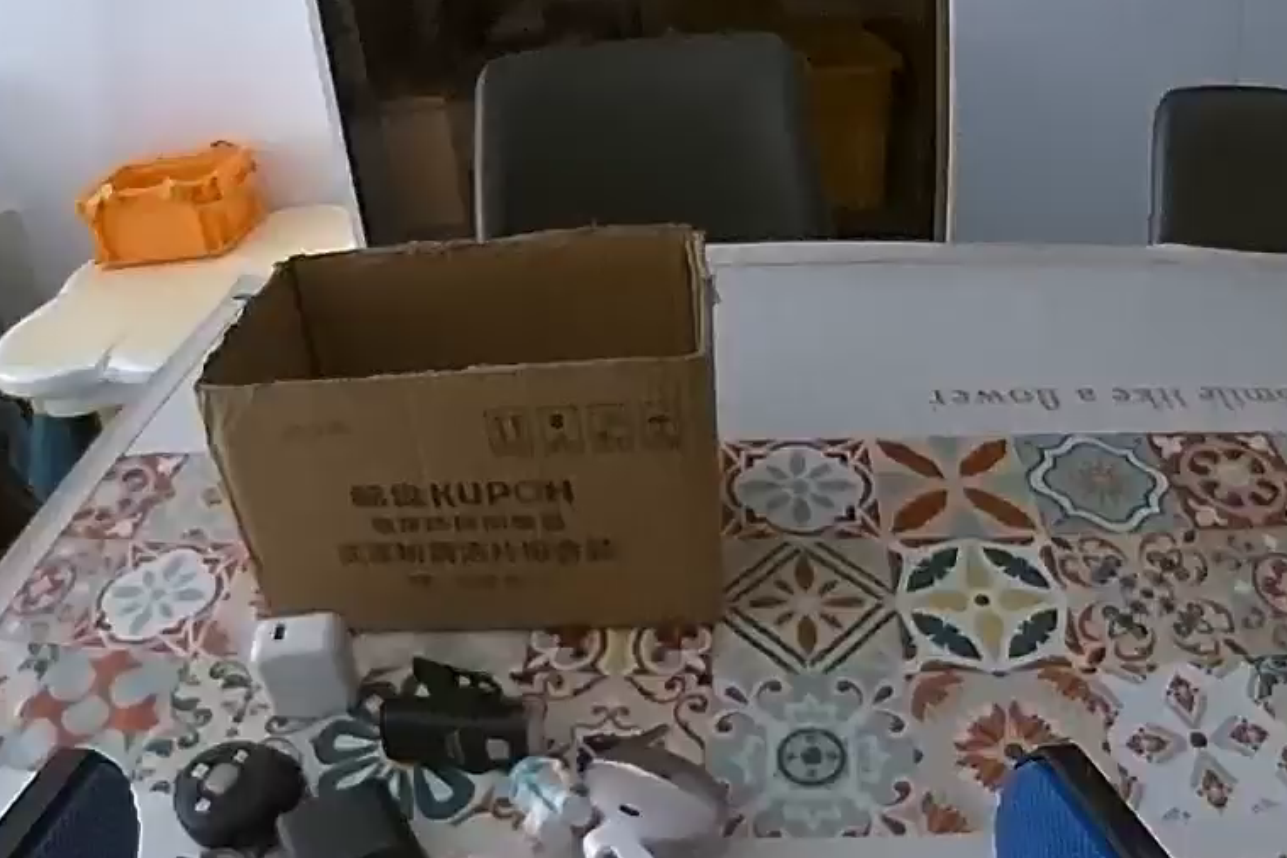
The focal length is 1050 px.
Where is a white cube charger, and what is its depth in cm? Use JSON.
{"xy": [306, 662], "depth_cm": 47.3}
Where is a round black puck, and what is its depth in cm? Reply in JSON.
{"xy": [238, 794], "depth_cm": 42.3}
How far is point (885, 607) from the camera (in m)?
0.509
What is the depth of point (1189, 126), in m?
0.793
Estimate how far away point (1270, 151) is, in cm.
78.4
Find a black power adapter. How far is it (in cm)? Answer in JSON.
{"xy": [351, 845], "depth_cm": 39.3}
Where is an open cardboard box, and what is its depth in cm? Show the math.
Pixel: (484, 463)
Edges: (207, 445), (715, 423)
Apparent size = √((715 − 207)² + (445 − 423)²) = 508 px
Actual size ≈ 23.0 cm
Depth = focal length × actual size ÷ apparent size = 1050 × 23.0 ÷ 508 = 47.5 cm
